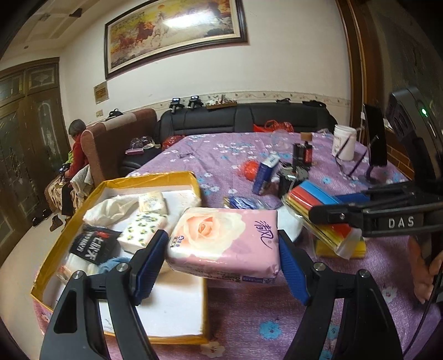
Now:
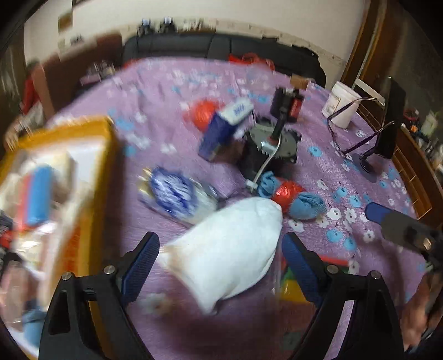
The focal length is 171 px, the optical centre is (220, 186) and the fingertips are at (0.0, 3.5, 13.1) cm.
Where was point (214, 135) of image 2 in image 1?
[261, 176]
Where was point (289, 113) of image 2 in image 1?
[304, 159]
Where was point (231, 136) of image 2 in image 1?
[271, 177]
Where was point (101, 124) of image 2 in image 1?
[186, 174]
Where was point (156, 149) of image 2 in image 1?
[224, 191]
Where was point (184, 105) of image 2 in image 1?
[234, 166]
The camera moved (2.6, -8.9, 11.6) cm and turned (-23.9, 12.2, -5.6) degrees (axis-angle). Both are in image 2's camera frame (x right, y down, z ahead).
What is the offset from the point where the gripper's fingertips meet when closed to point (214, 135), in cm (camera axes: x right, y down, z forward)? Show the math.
Match in image 1: (261, 176)
Lens distortion: small
Corrected for the turn = (261, 176) rotated by (23.9, -12.2, 5.6) degrees = (230, 102)
Parallax in y = 102 - 135 = -33 px
Pixels from centre = 102 - 186 = -84 px
Depth = (focal length * move down - pixels from centre * move ahead) / parallax = (171 * (-8.9) - (-84) * 11.6) / (-33) = (-1521.9 - (-974.4)) / (-33) = -547.5 / (-33) = 16.6 cm
Right of the camera ≈ -0.6 cm
Down from the camera ≈ -5.1 cm
Offset = (right, down, depth) - fingertips = (-0.6, -5.1, 16.6) - (0.0, 3.5, 13.1) = (-0.6, -8.6, 3.5) cm
Between the fingers? no
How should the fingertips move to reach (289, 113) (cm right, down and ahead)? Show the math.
Match in image 1: (304, 159)
Lens distortion: too large to triangulate
Depth ≈ 27.4 cm
Right of the camera ≈ 12.6 cm
Down from the camera ≈ -13.4 cm
Offset = (right, down, depth) - fingertips = (12.6, -13.4, 27.4) - (0.0, 3.5, 13.1) = (12.6, -16.9, 14.3) cm
Between the fingers? no
